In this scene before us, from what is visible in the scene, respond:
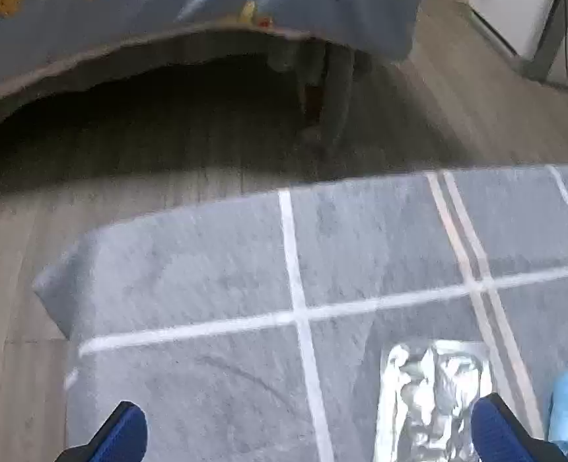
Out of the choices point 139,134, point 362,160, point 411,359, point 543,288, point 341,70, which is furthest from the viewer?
point 139,134

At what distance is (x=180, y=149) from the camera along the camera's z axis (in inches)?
26.70

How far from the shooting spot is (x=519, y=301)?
242 millimetres

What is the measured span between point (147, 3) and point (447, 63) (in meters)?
0.718

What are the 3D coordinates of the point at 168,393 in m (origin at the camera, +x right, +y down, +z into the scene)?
(-0.067, 0.089, 0.209)

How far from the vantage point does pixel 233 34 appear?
1.820ft

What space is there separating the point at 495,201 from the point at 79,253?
12.77 inches

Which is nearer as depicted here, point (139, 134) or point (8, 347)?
point (8, 347)

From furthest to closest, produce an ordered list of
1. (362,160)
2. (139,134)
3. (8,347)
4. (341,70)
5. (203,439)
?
(139,134)
(362,160)
(341,70)
(8,347)
(203,439)

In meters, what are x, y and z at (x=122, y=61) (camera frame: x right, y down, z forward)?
(-0.255, -0.274, 0.571)

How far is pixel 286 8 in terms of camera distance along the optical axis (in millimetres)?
465

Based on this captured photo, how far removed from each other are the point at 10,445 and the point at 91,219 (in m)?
0.355

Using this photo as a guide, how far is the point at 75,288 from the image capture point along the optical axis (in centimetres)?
26.4

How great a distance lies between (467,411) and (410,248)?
11.6 cm

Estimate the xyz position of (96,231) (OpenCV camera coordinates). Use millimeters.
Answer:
(-140, -4, 282)

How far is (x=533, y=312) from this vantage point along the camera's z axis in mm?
237

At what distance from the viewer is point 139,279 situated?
254mm

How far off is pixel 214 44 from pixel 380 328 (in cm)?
50.5

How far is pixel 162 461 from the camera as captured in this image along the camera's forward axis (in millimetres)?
185

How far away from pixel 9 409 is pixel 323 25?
25.60 inches

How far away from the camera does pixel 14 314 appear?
491 mm

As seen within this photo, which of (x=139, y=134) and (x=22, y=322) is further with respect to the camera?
(x=139, y=134)

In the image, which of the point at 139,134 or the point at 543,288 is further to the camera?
the point at 139,134
